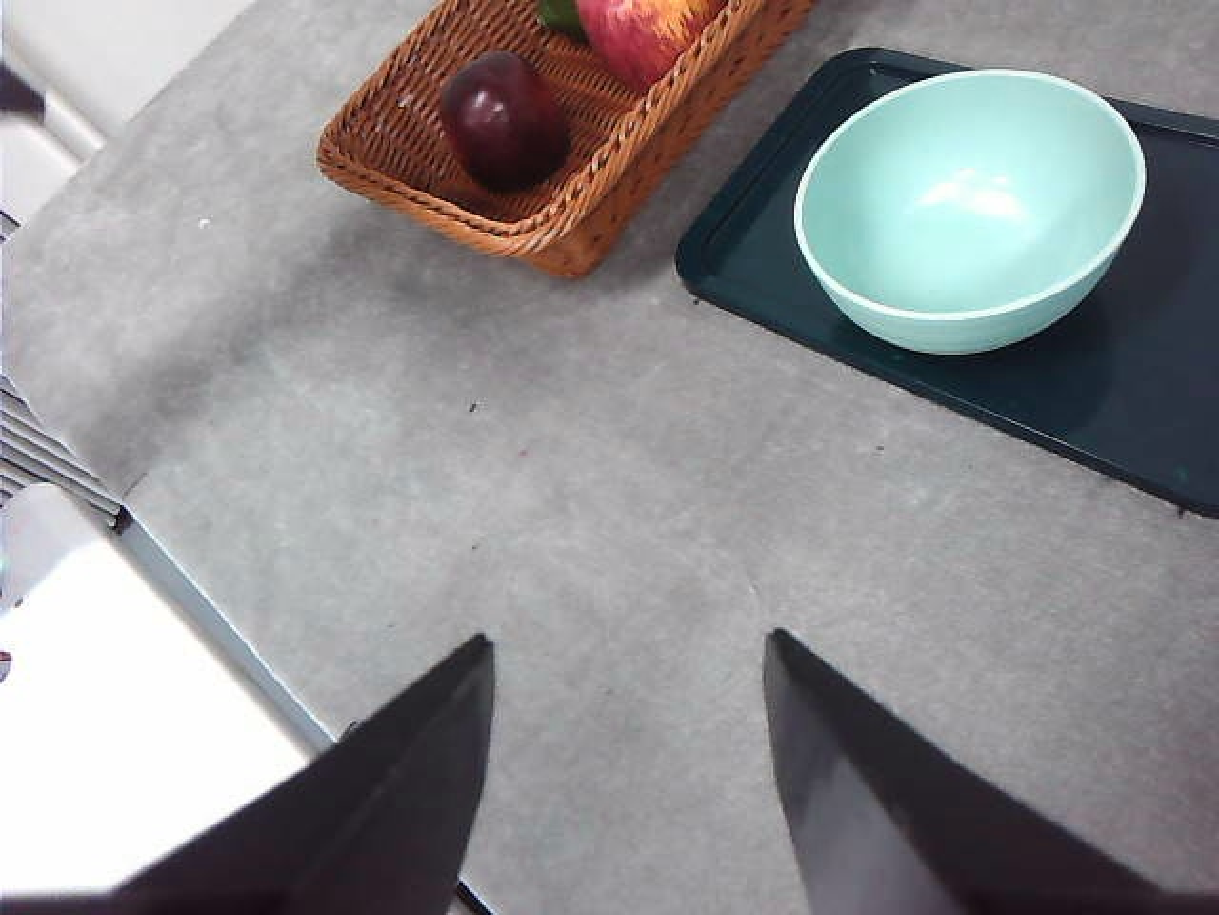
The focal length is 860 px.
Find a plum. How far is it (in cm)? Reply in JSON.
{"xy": [503, 119], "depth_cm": 44.1}
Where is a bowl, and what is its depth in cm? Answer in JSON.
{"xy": [968, 208], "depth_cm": 37.1}
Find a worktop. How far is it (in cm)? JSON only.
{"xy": [629, 496], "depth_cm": 37.2}
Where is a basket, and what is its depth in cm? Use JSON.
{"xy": [570, 220], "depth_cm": 37.9}
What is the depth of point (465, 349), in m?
0.45
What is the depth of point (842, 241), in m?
0.36
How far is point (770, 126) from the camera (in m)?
0.45
